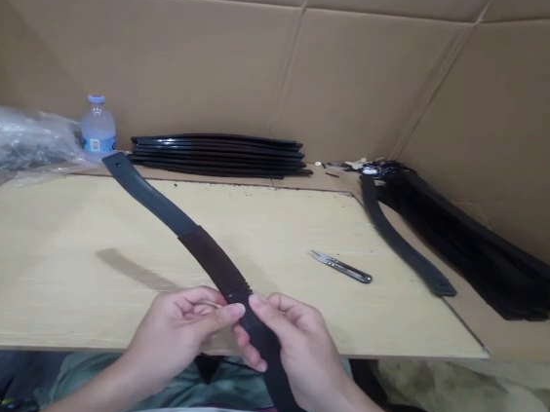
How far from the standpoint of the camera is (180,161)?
668mm

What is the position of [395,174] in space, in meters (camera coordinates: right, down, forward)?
(0.288, -0.109, 0.829)

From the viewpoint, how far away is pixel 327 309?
0.42 m

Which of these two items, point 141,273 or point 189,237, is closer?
point 189,237

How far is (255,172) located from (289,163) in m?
0.10

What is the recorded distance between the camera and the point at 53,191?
1.702 feet

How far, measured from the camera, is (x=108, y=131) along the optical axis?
60.8 centimetres

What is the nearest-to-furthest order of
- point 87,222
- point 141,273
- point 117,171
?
1. point 117,171
2. point 141,273
3. point 87,222

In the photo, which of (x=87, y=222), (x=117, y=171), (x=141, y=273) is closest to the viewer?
(x=117, y=171)

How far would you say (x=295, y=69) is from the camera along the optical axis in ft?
2.20

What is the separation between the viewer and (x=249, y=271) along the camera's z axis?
0.46 metres

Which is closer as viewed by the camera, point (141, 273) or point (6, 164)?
point (141, 273)

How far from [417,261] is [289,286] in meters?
0.22

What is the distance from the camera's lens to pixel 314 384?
27.3 cm

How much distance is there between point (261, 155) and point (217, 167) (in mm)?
119

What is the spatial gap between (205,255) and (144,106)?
1.918 feet

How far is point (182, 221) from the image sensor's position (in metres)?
0.30

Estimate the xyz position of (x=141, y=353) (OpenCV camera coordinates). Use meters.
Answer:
(-0.112, 0.164, 0.259)

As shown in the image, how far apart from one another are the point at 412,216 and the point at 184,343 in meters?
0.52

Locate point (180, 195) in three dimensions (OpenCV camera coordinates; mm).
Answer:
(-193, -27, 602)

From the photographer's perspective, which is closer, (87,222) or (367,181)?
(87,222)

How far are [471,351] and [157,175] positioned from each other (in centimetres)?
60.1

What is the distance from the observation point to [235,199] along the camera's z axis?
627mm
